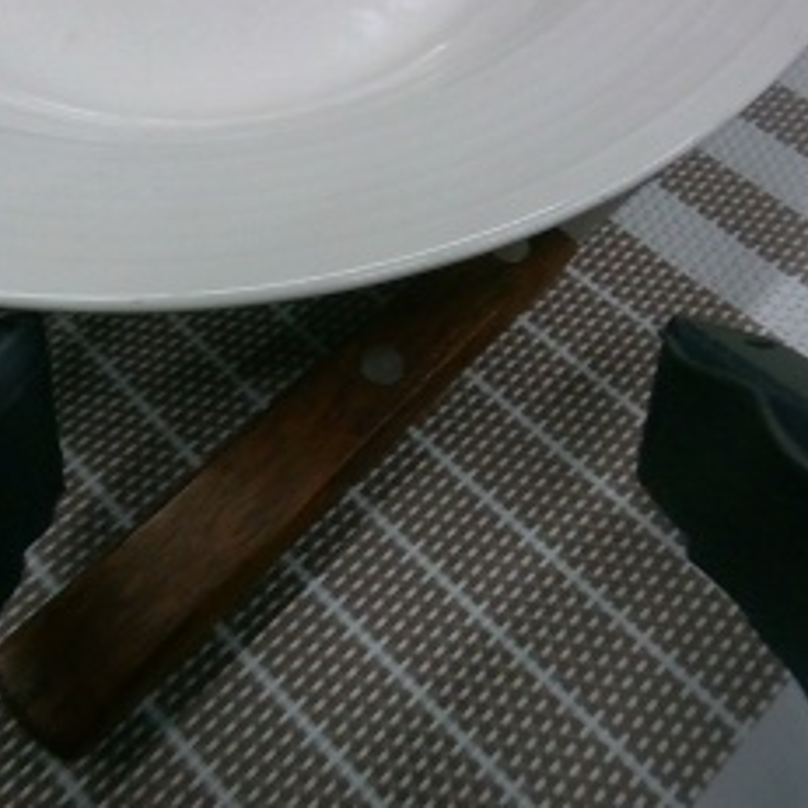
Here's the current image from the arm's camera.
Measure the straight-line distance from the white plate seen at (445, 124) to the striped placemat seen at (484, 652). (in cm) About 6.7 cm.
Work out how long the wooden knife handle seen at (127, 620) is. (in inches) About 3.7 in.
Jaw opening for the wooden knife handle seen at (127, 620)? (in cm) About 1.3 cm.
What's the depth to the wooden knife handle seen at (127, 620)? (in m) About 0.083 m.
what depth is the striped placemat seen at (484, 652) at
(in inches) About 3.8 in.
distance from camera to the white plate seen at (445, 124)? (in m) About 0.094 m.
